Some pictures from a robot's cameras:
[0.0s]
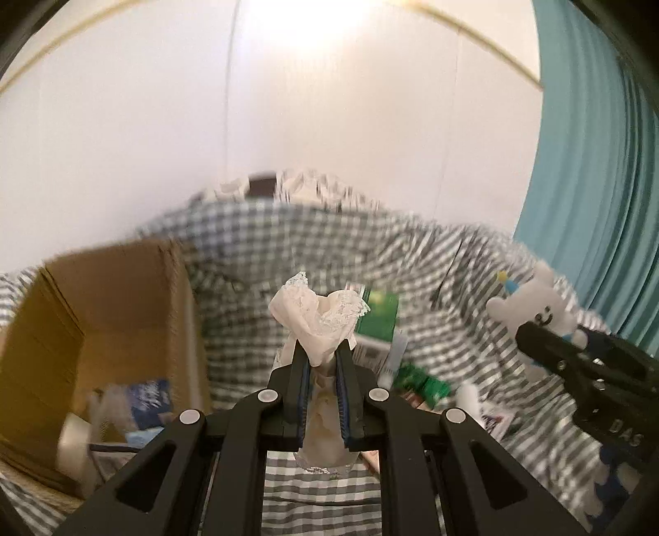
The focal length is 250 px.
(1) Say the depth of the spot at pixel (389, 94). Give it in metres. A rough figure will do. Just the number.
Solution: 0.32
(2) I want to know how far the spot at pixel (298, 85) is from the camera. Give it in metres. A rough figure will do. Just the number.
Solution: 0.29
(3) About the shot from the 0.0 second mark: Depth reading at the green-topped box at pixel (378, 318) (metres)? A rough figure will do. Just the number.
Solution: 0.30
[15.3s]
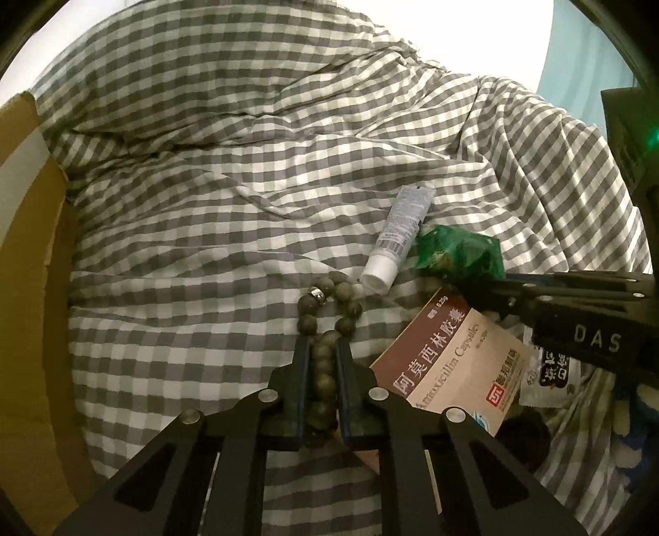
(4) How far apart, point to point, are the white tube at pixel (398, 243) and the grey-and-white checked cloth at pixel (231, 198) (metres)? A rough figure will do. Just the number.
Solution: 0.13
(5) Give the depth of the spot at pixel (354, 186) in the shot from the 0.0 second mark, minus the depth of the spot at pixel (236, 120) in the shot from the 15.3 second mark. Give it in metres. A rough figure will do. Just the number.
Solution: 0.22
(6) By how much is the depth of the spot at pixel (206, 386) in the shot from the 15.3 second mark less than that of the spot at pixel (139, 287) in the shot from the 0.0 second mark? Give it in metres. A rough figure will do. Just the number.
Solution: 0.15
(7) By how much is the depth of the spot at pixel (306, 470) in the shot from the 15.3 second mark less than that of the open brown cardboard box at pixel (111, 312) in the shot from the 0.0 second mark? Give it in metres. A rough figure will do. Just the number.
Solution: 0.17
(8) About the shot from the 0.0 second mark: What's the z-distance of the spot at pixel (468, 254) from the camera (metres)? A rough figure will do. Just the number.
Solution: 0.40
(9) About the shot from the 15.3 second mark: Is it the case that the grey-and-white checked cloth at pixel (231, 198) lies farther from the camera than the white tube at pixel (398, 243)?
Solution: yep
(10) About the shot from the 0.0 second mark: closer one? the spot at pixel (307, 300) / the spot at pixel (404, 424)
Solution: spot at pixel (404, 424)
